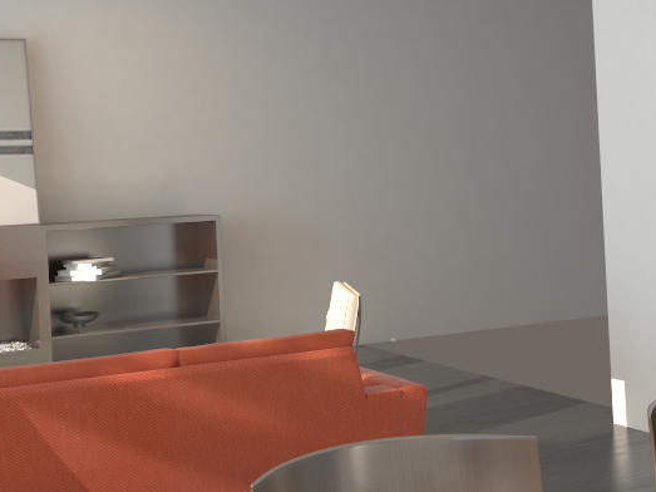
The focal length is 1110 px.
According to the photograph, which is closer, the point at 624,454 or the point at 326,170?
the point at 624,454

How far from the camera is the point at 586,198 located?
1025 centimetres

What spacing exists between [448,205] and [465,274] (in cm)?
63

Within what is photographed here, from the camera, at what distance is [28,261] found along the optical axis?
7454 mm

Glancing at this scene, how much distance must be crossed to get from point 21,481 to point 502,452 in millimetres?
2079

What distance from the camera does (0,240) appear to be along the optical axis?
290 inches

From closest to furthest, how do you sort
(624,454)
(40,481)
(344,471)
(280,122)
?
(344,471) < (40,481) < (624,454) < (280,122)

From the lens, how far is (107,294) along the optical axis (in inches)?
324

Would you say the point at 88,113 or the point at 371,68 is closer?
the point at 88,113

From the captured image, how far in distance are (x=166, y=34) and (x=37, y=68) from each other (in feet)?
3.37

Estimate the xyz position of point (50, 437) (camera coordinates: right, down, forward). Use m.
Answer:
(-0.84, 0.58, 3.43)

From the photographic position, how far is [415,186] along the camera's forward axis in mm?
9480

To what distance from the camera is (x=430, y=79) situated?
951 cm

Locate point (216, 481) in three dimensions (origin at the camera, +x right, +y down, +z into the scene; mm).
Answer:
(-366, 768, 3709)

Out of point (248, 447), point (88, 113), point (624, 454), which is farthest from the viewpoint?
point (88, 113)

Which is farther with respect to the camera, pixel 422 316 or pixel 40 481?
pixel 422 316

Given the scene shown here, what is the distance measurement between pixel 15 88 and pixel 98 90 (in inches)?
26.3

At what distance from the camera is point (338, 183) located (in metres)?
9.17

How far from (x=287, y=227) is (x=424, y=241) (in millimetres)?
1279

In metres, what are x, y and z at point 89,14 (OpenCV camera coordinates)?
(-1.79, -1.73, 8.24)

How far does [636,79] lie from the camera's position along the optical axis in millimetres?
5656

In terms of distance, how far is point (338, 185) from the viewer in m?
9.17

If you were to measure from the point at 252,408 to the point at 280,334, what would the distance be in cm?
529
